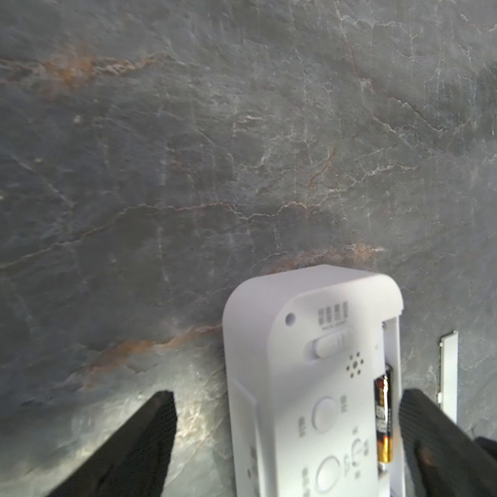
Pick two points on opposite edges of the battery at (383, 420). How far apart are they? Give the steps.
Physical size ~ 3.8 cm
Edges: (383, 374), (383, 463)
Size in the image = 463 - 374 = 89 px
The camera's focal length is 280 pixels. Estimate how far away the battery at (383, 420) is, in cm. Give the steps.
Depth = focal length * physical size / size in the image = 280 * 3.8 / 89 = 12.0 cm
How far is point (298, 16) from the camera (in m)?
0.15
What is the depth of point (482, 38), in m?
0.27
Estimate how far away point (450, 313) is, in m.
0.25
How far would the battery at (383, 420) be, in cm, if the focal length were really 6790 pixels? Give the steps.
Depth = focal length * physical size / size in the image = 6790 * 3.8 / 89 = 289.9 cm
